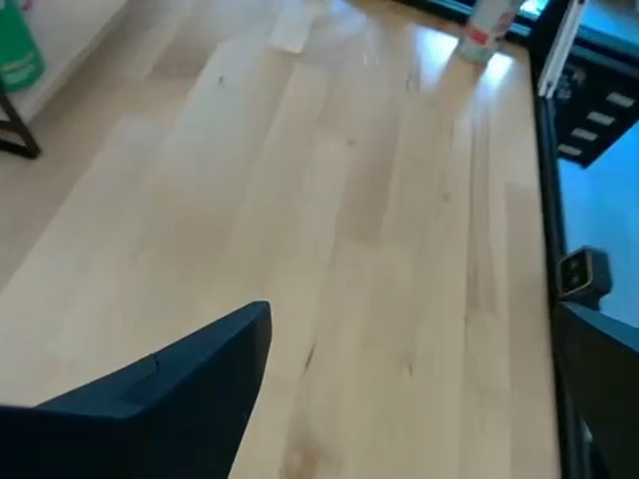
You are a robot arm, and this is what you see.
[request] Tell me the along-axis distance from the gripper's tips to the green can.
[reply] 256 mm
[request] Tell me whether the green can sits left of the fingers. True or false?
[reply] true
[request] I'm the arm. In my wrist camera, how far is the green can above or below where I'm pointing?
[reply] up 93 mm
